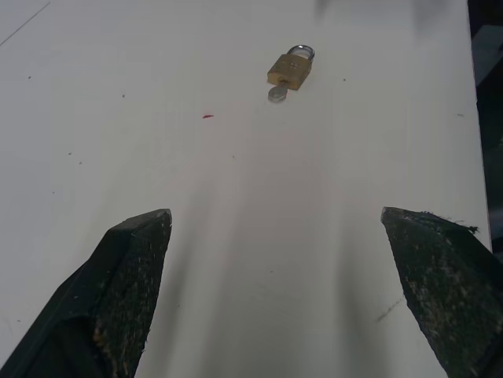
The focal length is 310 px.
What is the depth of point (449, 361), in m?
0.07
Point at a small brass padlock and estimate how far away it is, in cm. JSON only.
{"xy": [288, 72], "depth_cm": 20.8}
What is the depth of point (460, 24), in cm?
22.9
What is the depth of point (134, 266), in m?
0.07
